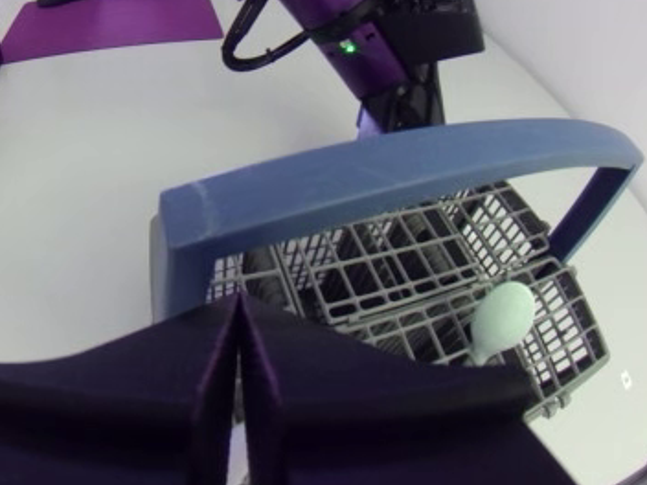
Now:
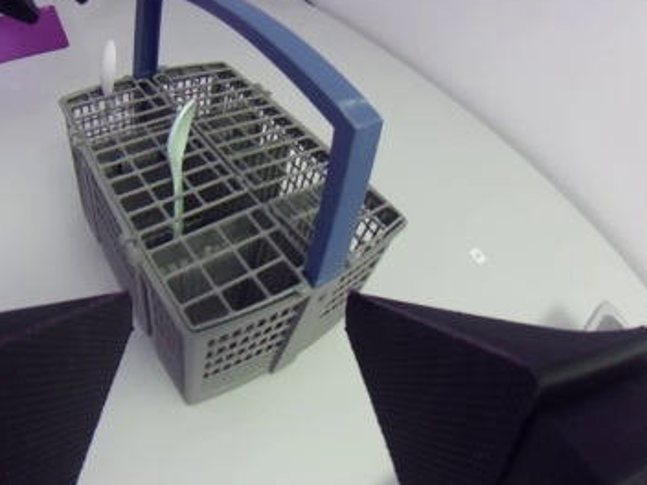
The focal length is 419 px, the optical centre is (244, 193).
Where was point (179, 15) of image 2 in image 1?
hidden
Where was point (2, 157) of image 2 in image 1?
[138, 170]
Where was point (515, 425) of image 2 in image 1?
on the gripper
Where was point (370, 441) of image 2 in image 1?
out of view
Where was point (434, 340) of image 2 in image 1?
on the gripper
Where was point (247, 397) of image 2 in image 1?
out of view
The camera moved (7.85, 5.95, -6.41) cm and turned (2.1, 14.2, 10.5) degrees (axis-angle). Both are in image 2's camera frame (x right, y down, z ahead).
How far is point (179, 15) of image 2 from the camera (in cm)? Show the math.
In image 1: hidden, so can't triangulate
Estimated depth ≈ 75.0 cm
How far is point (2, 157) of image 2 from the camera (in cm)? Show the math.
In image 1: (138, 170)
Lens distortion: too large to triangulate
Estimated depth ≈ 40.8 cm
